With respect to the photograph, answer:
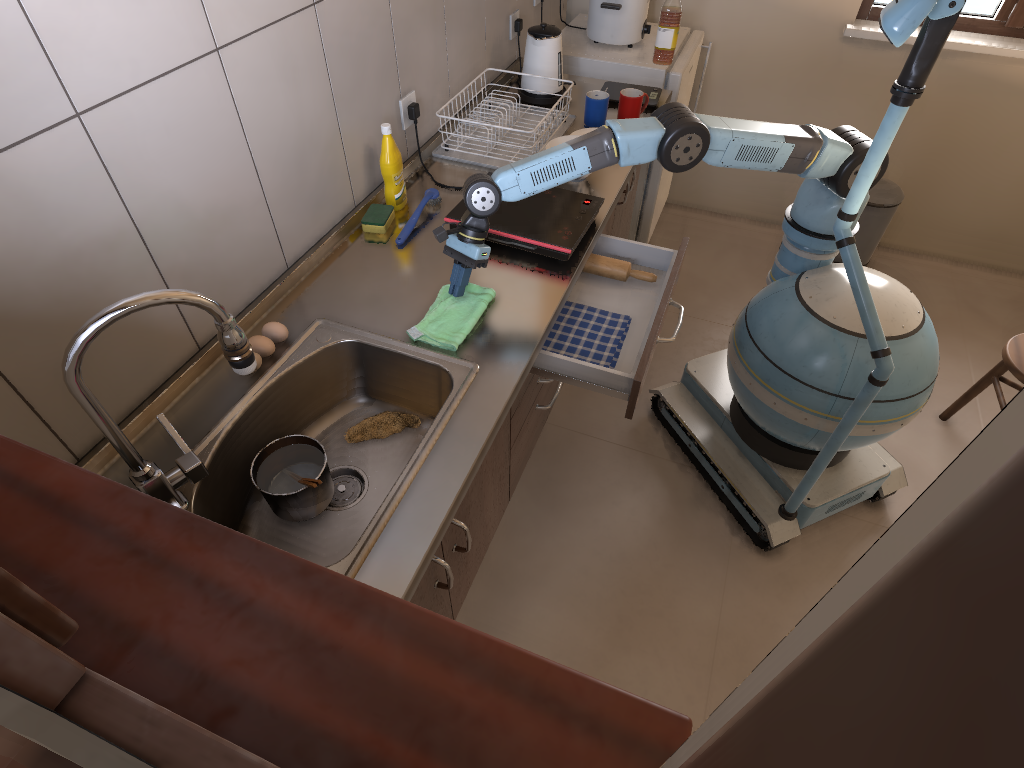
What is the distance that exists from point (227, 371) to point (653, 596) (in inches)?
51.10

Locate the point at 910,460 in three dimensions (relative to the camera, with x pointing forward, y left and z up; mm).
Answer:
(2076, -1398, -268)

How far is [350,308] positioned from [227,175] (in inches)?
14.31

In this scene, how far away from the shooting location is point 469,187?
1233 millimetres

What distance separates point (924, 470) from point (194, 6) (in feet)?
7.921

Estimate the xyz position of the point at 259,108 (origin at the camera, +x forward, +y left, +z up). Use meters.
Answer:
(1.188, 0.507, 0.553)

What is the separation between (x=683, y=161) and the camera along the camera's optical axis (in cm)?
127.9

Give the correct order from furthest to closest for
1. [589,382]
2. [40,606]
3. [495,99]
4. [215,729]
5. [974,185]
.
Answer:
[974,185]
[495,99]
[589,382]
[215,729]
[40,606]

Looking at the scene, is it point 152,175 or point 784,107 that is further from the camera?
point 784,107

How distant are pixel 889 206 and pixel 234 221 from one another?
8.642 feet

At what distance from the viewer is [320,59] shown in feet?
4.310

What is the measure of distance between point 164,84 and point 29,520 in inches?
30.23

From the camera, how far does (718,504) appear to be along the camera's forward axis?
6.386ft

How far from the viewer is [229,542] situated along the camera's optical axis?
542mm

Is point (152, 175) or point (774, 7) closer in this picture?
point (152, 175)

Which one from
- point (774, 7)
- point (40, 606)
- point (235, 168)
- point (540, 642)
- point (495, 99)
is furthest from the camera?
point (774, 7)

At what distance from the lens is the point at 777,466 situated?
1799 millimetres

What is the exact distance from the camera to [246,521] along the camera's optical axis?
119.3cm

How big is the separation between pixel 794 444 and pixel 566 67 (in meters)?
1.723

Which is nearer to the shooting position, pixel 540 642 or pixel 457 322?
pixel 457 322

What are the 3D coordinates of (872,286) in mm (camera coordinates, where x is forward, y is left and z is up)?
(1500, -914, 247)

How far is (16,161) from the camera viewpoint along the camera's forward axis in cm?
81.0

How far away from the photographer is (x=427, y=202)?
5.467ft
